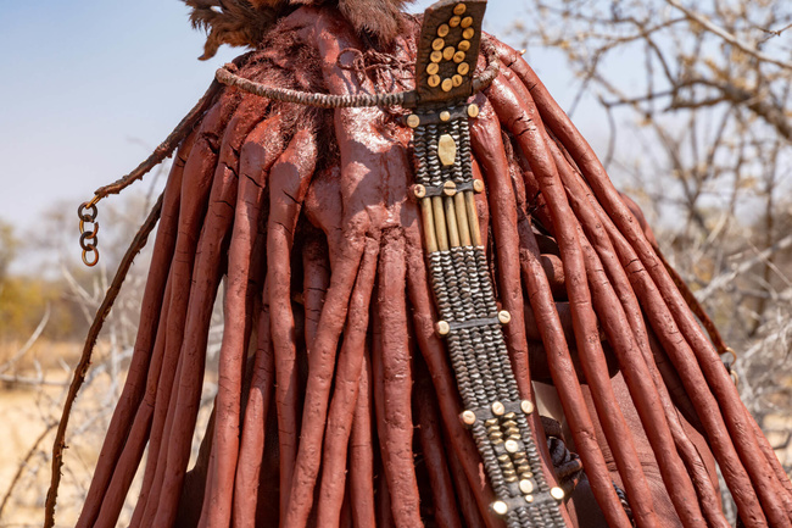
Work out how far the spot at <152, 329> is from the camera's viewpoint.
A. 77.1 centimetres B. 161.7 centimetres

A. 77.1 centimetres

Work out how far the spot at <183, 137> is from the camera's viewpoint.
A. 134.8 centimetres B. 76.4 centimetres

B. 76.4 centimetres

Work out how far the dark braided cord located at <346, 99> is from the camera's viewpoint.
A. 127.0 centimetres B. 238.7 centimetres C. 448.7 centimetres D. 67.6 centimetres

D. 67.6 centimetres

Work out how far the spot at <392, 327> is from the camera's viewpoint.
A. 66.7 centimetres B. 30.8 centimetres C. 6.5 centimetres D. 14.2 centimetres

A. 66.7 centimetres

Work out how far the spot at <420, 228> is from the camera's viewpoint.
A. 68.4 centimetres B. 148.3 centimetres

A. 68.4 centimetres

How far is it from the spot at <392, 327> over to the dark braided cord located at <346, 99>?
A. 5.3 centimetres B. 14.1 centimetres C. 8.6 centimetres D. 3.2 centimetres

B. 14.1 centimetres

